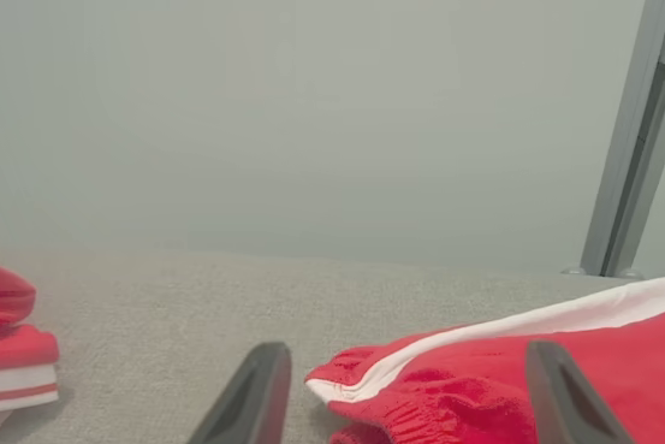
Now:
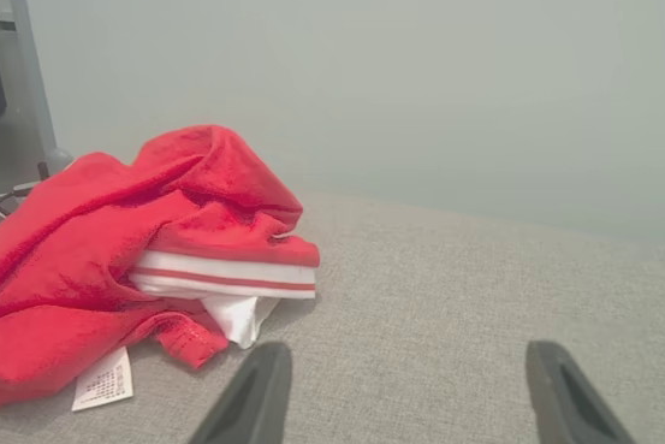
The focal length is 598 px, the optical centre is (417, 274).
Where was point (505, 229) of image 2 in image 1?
[320, 274]
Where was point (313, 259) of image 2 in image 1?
[45, 354]
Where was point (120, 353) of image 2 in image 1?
out of view
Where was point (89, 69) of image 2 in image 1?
out of view
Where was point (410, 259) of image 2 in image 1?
[199, 327]
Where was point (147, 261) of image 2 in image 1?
out of view
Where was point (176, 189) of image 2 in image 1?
out of view
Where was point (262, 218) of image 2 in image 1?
out of view
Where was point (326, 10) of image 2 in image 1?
[121, 40]
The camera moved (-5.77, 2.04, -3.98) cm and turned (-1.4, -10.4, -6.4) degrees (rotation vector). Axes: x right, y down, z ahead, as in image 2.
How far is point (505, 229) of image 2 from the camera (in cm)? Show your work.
Match in image 1: (320, 274)
Lens distortion: small
Without the rotation = (320, 274) rotated by (1.4, 10.4, 6.4) degrees = (431, 255)
Disparity in x = 431 - 505 = -74 px
Pixels from centre = 431 - 417 = 14 px
Depth = (focal length * move right - pixels from centre * move ahead) / disparity = (598 * (-5.77) - 14 * (-3.98)) / (-74) = (-3450.46 - (-55.72)) / (-74) = -3394.74 / (-74) = 45.9 cm
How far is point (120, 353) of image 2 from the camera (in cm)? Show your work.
Match in image 1: out of view, so can't triangulate
Depth: about 27.7 cm
